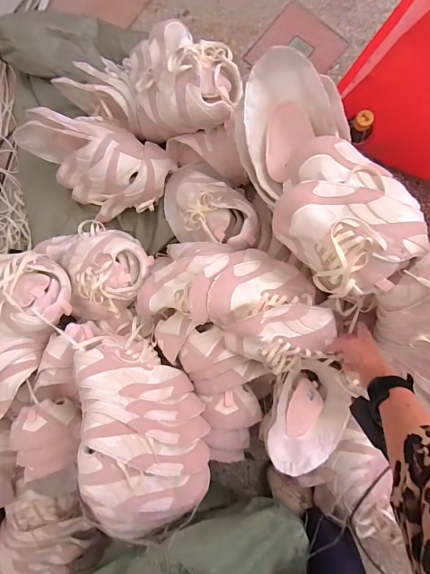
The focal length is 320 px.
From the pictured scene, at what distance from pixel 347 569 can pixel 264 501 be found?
16.3cm

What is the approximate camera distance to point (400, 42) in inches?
20.24

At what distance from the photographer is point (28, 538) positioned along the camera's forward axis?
742 millimetres

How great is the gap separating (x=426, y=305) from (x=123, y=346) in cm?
51.8

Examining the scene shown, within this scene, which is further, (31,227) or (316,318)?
(31,227)

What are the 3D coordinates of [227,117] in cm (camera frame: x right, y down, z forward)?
(2.4, -32.5, 61.0)

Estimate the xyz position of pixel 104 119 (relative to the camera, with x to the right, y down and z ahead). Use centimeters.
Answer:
(-25.7, -38.9, 74.0)

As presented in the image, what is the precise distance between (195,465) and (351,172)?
0.549 metres

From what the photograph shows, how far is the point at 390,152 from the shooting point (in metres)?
0.658

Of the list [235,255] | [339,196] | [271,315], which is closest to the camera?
[339,196]

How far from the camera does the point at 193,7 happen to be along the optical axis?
0.838 metres

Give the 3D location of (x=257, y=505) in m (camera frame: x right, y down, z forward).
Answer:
(0.083, 0.427, 0.621)

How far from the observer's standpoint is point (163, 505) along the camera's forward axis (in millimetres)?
549

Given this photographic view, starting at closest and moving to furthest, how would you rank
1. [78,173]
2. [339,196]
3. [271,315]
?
[339,196]
[271,315]
[78,173]

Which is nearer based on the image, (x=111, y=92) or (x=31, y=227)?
(x=111, y=92)

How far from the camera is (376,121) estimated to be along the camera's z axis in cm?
62.7

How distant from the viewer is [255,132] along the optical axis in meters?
0.527

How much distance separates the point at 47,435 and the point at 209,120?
723mm

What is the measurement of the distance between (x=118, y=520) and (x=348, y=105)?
34.05 inches

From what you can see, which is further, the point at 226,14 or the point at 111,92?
the point at 226,14

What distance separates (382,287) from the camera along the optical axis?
472 millimetres

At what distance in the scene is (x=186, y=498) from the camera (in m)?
0.560

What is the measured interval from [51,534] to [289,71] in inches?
42.89
